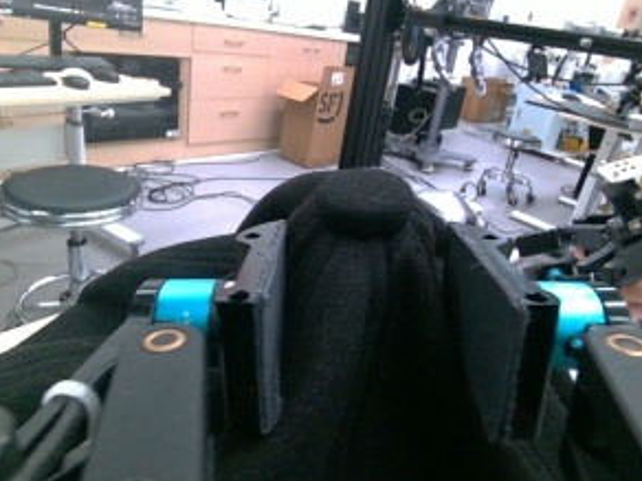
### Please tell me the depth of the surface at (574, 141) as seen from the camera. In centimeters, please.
The camera is 445.1cm from the surface at (574, 141).

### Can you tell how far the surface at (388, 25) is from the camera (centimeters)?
Depth: 135.6cm.

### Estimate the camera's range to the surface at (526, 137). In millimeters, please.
Roughly 3328mm from the viewpoint.

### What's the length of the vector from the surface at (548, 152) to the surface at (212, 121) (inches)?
About 118.6in.

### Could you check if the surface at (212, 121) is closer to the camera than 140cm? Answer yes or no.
No

